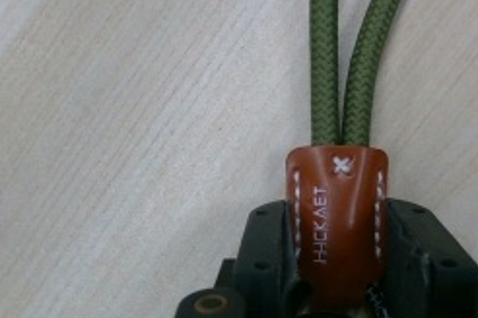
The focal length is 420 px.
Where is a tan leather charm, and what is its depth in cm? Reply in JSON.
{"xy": [335, 173], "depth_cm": 8.5}
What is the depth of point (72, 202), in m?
0.112
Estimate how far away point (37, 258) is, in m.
0.113
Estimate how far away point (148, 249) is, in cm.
11.3
